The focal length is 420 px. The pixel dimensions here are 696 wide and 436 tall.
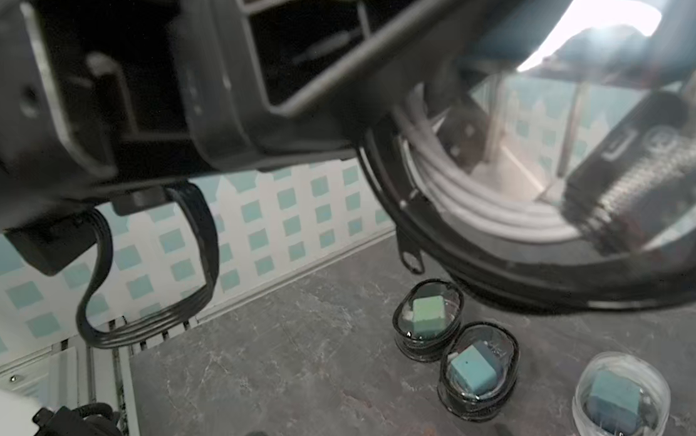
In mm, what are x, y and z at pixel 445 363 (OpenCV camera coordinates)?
(110, 151, 460)

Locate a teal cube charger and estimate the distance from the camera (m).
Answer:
(468, 368), 0.453 m

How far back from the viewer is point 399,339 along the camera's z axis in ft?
1.754

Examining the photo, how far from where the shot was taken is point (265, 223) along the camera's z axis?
2.295 ft

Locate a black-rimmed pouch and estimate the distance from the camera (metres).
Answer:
(428,319), 0.512 metres

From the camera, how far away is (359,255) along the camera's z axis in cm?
69.6

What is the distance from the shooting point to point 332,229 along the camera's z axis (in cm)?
77.2

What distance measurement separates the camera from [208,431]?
465 mm

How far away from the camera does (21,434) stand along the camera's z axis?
0.295 m

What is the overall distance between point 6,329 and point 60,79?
0.679 meters

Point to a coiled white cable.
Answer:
(468, 199)

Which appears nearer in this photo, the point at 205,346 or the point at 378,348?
the point at 378,348

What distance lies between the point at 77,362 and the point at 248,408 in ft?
0.851

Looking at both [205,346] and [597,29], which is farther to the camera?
[205,346]

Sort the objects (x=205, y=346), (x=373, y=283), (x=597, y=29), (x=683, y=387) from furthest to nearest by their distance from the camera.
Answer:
(x=373, y=283) > (x=205, y=346) > (x=683, y=387) > (x=597, y=29)

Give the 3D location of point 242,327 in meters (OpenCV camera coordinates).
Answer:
(-0.145, 0.142, 0.593)

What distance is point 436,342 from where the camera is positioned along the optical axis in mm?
484

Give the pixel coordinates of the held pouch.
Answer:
[625, 153]

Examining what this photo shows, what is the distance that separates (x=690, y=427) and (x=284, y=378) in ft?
1.419

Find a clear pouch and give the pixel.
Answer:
(620, 404)

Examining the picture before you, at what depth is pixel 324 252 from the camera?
0.776 metres

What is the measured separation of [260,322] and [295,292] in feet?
0.228
